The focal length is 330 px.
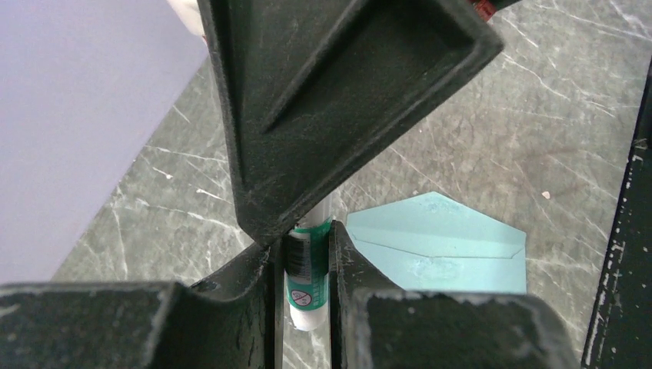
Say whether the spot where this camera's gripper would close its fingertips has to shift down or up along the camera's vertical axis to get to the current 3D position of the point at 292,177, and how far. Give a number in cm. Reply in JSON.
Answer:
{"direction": "up", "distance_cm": 2.0}

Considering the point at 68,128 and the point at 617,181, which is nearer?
the point at 617,181

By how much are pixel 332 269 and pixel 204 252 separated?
44.6cm

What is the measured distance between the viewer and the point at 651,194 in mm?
387

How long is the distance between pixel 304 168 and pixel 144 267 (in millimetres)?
518

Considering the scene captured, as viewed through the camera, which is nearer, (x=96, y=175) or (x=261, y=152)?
(x=261, y=152)

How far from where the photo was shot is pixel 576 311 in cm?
36.1

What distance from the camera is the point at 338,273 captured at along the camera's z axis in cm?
8.8

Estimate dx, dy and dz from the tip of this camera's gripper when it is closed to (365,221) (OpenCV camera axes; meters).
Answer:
(0.061, 0.029, 0.304)

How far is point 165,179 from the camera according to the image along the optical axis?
56.6cm

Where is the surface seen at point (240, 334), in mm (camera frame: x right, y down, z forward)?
(-13, 22, 50)

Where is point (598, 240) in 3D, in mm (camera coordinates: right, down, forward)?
(319, 63, 383)

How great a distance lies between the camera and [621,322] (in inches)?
13.65

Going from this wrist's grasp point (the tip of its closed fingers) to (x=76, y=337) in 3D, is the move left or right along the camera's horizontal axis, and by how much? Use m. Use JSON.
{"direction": "left", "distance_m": 0.018}

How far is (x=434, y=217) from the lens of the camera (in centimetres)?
41.4

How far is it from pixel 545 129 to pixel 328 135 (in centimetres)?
48.0

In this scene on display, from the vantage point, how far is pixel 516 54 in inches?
19.90

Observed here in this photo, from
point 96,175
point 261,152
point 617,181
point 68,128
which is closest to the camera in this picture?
point 261,152

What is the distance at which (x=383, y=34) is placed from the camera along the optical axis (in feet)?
0.23

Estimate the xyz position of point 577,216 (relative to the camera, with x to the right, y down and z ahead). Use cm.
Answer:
(30.5, 3.6, 39.8)

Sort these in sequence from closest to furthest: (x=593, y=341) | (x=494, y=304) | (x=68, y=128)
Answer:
(x=494, y=304)
(x=593, y=341)
(x=68, y=128)

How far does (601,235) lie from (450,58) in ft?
1.46

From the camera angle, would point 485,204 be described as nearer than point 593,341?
No

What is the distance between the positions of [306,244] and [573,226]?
409 mm

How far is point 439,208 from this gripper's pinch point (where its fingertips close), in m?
0.30

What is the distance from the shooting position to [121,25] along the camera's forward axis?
516 millimetres

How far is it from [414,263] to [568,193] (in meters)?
0.21
